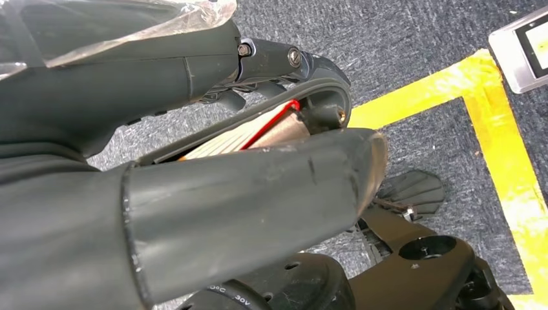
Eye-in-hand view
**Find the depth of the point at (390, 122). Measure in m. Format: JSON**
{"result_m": 0.618}

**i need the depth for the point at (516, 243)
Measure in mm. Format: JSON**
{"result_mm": 543}

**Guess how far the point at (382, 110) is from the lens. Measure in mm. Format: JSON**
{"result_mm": 625}

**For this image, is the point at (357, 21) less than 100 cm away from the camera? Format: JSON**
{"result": true}

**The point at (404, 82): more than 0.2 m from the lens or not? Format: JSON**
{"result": true}

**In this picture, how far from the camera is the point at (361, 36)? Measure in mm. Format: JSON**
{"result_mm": 628}

